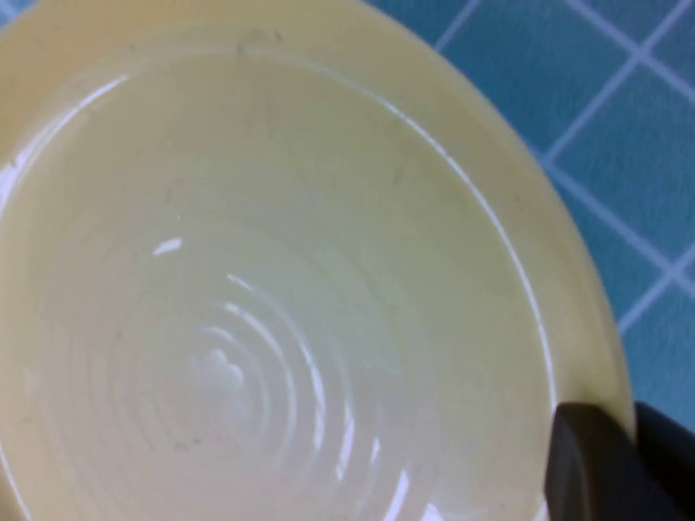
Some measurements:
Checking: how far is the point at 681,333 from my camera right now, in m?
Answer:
Approx. 0.200 meters
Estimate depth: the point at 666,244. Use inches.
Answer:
Approx. 7.9 inches
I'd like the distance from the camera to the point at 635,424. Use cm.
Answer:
Approx. 10.3 centimeters
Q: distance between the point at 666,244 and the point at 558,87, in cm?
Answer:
Approx. 5.8 centimeters
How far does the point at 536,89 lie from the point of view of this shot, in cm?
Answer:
Approx. 20.7 centimeters
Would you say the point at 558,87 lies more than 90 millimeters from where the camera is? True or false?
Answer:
True
